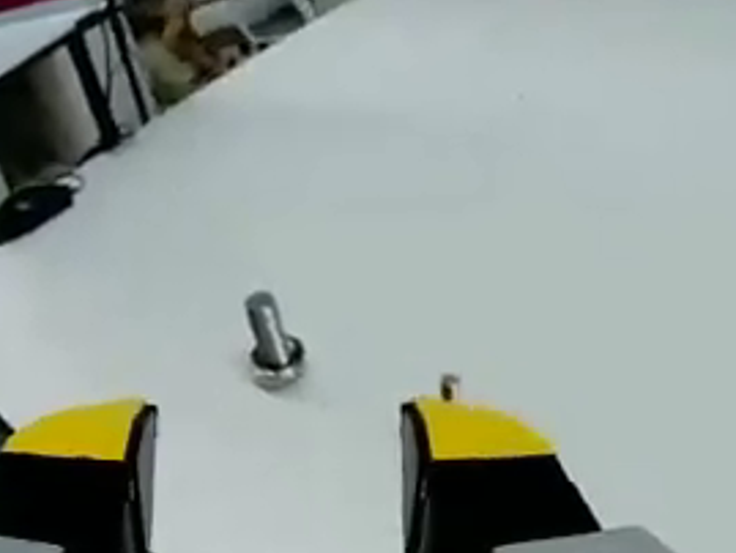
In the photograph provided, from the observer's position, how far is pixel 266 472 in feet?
1.068

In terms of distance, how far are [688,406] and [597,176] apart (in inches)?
10.22

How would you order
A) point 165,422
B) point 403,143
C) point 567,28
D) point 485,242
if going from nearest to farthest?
point 165,422 → point 485,242 → point 403,143 → point 567,28

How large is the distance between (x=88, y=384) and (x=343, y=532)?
22.2 centimetres

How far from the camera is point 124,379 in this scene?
391mm

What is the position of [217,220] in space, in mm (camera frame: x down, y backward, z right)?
(-53, -545, -144)

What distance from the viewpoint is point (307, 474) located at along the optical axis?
32.2 cm

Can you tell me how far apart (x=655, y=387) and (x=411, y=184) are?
30.4cm

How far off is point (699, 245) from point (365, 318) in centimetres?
27.2

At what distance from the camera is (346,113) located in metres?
0.690

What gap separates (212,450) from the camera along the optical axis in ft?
1.117

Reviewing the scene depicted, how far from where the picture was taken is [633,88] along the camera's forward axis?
2.068ft

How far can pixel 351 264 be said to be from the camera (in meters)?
0.467

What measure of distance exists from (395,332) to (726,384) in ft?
0.756

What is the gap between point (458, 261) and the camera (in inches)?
17.78

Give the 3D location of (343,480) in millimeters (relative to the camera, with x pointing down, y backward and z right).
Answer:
(117, -317, -10)

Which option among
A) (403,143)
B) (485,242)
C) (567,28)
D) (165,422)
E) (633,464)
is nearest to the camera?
(633,464)

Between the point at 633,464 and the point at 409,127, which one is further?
the point at 409,127

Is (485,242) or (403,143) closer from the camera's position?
(485,242)

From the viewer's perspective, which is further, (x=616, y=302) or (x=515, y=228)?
(x=515, y=228)

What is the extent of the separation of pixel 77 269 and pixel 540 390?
42.2 cm

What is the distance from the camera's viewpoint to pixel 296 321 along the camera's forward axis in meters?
0.425

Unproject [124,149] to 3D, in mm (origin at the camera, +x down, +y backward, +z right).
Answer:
(-165, -714, -325)
